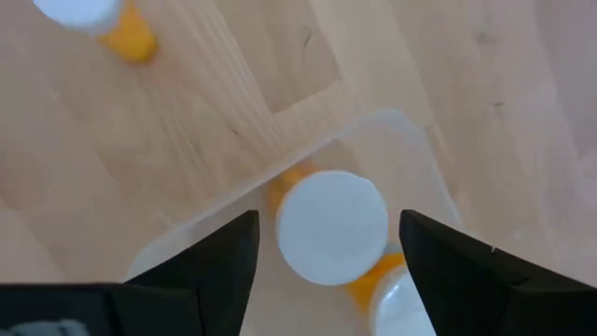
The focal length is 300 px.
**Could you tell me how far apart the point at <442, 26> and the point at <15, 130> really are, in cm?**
Somewhere around 24.5 cm.

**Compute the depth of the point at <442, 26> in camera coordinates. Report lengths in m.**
The point at <442, 26> sits about 0.189 m away.

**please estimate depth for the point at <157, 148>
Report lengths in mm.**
I'd say 162 mm.

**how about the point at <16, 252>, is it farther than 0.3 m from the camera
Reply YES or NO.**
NO

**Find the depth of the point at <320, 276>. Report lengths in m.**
Approximately 0.117 m.

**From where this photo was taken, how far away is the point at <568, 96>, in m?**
I'd estimate 0.215 m.

